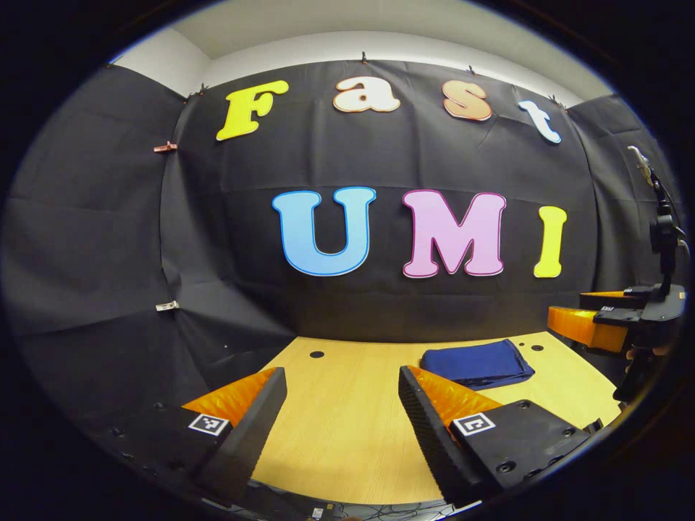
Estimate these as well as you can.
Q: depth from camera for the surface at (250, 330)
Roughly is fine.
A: 88 cm
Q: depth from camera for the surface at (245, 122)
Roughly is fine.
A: 70 cm
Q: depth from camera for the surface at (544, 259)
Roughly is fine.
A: 66 cm
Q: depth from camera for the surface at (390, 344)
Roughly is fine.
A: 83 cm
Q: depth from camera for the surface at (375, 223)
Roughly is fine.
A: 76 cm
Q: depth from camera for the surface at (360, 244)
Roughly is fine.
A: 77 cm
